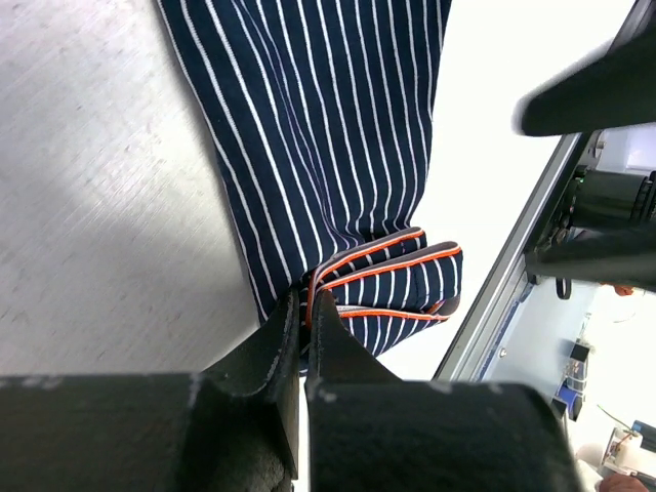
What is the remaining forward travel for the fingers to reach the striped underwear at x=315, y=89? 4.1 centimeters.
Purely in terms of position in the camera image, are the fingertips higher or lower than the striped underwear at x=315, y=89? Lower.
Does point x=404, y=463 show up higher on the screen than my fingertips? No.
